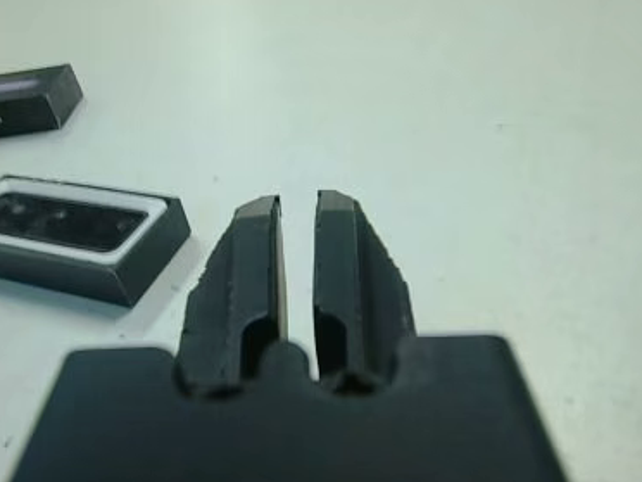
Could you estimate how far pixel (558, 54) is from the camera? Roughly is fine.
About 337 mm.

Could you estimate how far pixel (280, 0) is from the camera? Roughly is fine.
About 497 mm.

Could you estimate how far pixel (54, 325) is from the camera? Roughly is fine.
About 203 mm.

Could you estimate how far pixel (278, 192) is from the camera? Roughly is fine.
About 257 mm.

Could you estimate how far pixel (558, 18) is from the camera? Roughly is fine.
About 385 mm.

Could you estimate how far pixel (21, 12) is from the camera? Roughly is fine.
About 573 mm.

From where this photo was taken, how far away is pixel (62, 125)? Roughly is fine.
About 340 mm.

